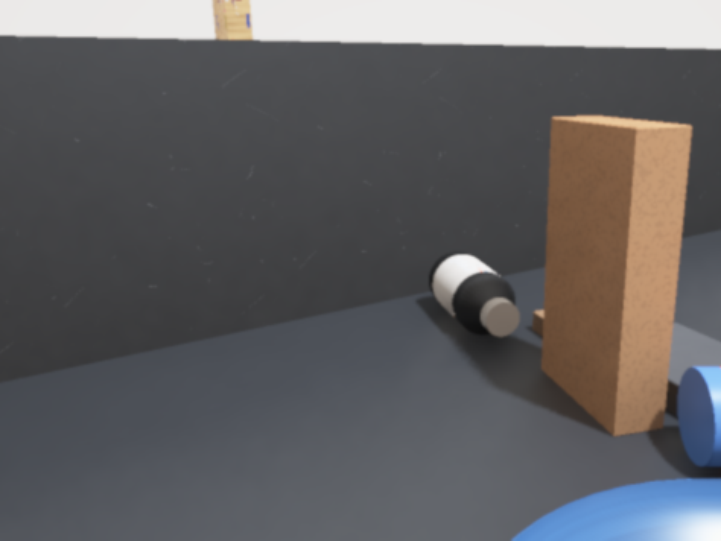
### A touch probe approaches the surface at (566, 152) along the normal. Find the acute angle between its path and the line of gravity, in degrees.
~90 degrees

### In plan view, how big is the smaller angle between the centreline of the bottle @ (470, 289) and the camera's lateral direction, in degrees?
~79 degrees

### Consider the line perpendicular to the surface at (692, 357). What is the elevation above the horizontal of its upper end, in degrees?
~90 degrees

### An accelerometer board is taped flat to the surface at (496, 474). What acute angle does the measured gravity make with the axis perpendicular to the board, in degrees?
~0 degrees

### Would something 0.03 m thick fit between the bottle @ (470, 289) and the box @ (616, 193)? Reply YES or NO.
YES

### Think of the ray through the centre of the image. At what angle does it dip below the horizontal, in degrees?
~16 degrees

